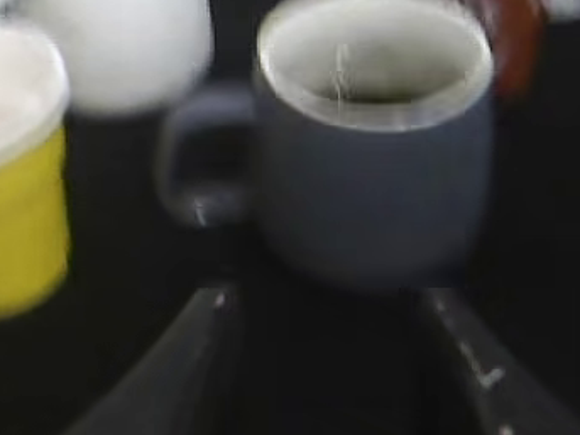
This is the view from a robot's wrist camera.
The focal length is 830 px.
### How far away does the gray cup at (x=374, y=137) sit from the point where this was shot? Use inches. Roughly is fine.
Roughly 10 inches.

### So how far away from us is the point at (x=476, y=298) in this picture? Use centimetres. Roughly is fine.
Roughly 30 centimetres.

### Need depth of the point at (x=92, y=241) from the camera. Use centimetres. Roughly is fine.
Roughly 32 centimetres.

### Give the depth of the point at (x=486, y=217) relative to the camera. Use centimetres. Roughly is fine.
Roughly 33 centimetres.

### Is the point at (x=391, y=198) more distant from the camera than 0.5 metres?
No.

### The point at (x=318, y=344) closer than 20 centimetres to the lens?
No.

